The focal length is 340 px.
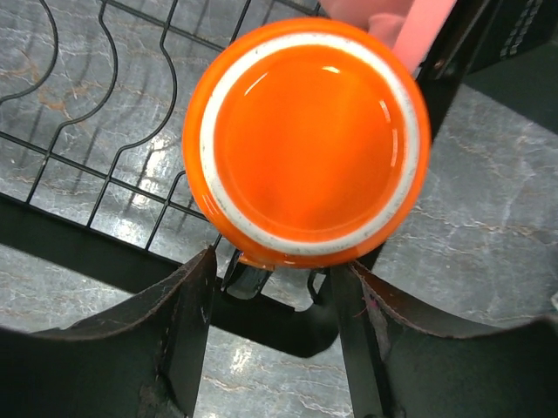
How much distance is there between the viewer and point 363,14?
0.490 feet

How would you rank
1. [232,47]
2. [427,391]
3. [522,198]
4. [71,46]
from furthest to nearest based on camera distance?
[522,198] → [71,46] → [232,47] → [427,391]

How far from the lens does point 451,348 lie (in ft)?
0.157

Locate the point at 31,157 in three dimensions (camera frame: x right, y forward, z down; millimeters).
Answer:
(-155, 213, -33)

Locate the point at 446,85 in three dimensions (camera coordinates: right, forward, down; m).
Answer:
(0.077, 0.154, -0.057)

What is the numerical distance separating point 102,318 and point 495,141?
242 millimetres

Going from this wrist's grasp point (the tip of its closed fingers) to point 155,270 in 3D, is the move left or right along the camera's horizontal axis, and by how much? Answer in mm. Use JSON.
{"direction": "left", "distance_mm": 63}

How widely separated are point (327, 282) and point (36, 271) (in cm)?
19.0

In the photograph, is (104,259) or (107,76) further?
(107,76)

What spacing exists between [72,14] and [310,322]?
0.229 metres

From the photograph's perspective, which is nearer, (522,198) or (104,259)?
(104,259)

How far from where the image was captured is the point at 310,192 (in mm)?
113

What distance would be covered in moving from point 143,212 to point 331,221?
0.489 feet

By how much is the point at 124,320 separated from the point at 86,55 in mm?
194

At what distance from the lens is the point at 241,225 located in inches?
4.35

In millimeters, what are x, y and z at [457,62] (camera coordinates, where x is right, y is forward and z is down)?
(81, 153, -67)

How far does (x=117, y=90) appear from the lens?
20.9cm

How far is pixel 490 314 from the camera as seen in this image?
0.237 meters

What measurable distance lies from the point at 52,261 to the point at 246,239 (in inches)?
3.82

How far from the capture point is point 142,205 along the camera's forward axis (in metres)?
0.219

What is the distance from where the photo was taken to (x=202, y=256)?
131mm

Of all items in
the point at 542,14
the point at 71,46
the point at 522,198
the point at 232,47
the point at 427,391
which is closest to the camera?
the point at 427,391

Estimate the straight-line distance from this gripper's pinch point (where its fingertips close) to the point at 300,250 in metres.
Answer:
0.037

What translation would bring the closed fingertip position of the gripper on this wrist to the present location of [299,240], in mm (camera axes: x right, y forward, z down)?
(9, -36, -10)

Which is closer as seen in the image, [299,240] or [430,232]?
[299,240]

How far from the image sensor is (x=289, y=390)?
0.788 ft

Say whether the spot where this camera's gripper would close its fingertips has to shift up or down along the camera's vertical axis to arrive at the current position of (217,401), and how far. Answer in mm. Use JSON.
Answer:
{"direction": "down", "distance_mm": 115}
